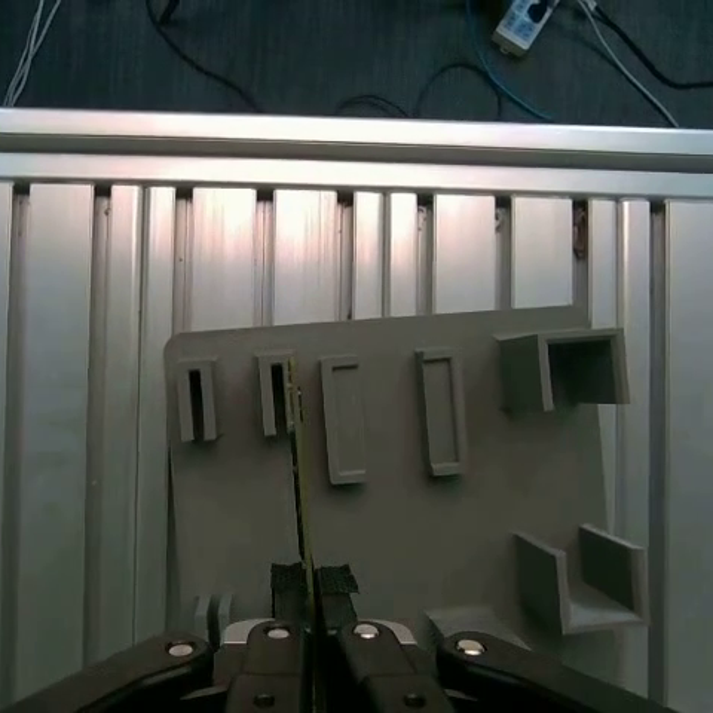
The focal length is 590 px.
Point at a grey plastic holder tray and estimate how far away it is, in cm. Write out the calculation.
Pixel: (438, 461)
Opposite edges: (173, 501), (604, 491)
Size in pixels = √((604 - 173)² + (501 - 491)²) = 431 px
Physical size ≈ 20.7 cm
Depth = focal length · physical size / size in pixels = 590 · 20.7 / 431 = 28.3 cm
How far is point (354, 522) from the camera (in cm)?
27.8
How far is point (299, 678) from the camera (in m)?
0.095
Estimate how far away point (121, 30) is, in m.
1.139
